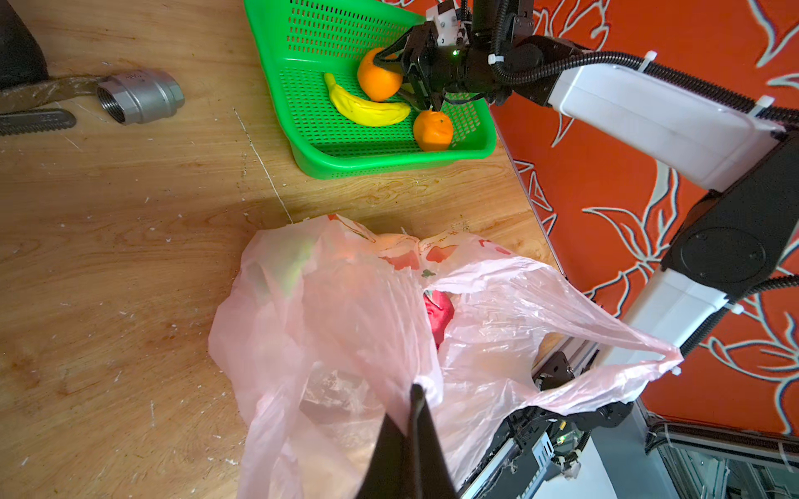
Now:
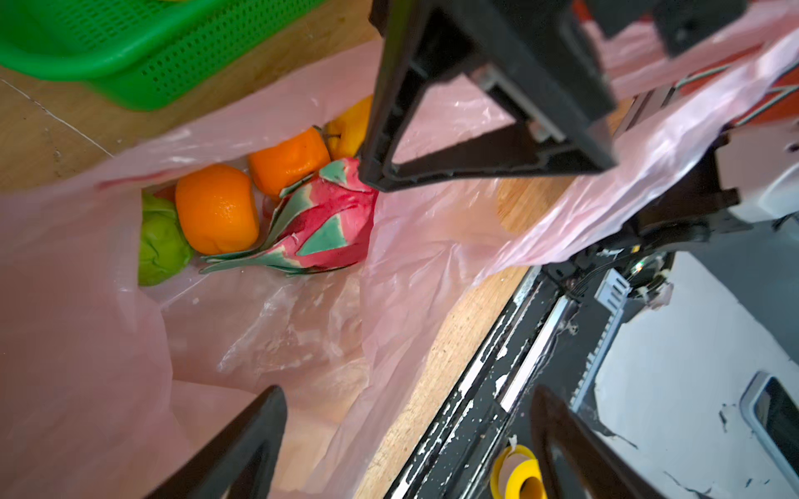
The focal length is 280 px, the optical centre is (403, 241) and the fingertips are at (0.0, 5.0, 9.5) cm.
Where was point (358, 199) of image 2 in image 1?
[437, 314]
